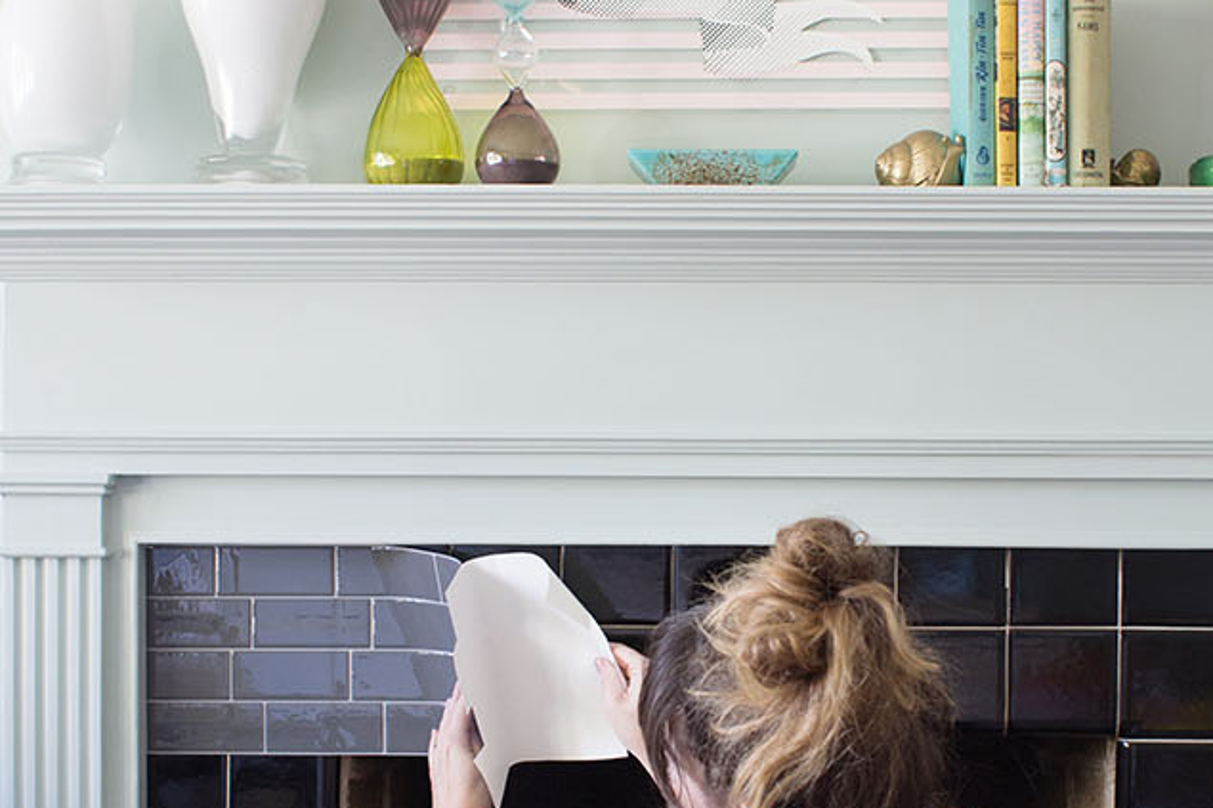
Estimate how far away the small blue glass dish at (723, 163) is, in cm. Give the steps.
Endpoints: (629, 163), (795, 163)
Real size ~ 16.6 cm
Apparent size = 795 - 629 = 166 px
Focal length ~ 1940 px
Distance from the camera = focal length * real size / apparent size = 1940 * 16.6 / 166 = 194.0 cm
